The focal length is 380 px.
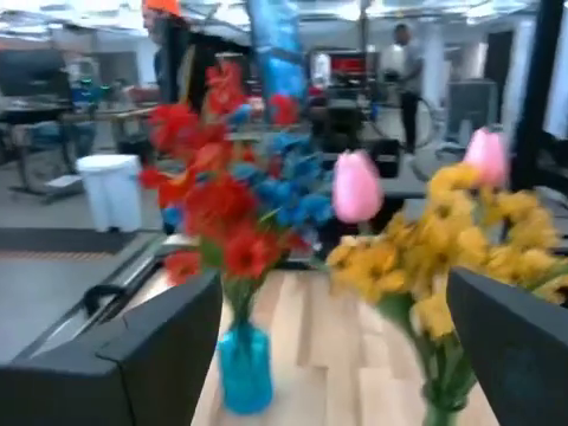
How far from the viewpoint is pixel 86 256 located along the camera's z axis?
2.832m

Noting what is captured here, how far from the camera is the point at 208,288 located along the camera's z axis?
3.65 inches

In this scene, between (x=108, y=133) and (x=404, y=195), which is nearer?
(x=404, y=195)

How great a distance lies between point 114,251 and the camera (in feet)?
9.522

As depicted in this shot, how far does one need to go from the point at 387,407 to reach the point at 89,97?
16.494ft

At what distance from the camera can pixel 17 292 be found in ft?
7.836

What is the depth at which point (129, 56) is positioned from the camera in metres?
4.566

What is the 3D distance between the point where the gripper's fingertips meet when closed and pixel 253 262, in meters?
0.186

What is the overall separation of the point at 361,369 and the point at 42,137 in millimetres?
5152

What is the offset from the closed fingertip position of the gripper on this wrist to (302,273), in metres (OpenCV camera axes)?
(0.022, 0.101, 0.652)

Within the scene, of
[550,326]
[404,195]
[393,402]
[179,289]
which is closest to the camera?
[550,326]

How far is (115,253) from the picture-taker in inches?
112.46

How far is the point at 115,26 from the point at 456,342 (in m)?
5.146

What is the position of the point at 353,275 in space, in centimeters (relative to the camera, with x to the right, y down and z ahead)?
(4.2, 3.8, 23.1)

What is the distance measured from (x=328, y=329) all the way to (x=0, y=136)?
5.688 meters

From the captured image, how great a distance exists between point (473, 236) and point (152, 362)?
206 millimetres

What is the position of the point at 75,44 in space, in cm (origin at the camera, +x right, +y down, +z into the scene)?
(-234.9, -190.2, 441.9)

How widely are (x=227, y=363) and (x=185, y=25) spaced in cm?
98.3

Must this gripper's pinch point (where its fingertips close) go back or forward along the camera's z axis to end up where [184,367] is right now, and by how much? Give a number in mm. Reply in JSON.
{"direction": "back", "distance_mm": 28}

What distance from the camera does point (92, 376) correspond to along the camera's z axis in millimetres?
53

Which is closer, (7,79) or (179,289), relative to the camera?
(179,289)

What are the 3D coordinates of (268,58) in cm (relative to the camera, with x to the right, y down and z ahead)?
(-4.5, -44.6, 111.2)

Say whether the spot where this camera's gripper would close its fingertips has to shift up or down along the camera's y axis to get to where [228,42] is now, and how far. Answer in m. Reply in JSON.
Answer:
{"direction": "up", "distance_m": 0.567}

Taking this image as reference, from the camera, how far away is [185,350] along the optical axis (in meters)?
0.081

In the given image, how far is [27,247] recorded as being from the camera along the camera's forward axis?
118.65 inches

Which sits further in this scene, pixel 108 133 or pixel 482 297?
pixel 108 133

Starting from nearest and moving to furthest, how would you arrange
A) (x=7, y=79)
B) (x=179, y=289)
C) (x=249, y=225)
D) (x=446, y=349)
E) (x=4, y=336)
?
(x=179, y=289) < (x=446, y=349) < (x=249, y=225) < (x=4, y=336) < (x=7, y=79)
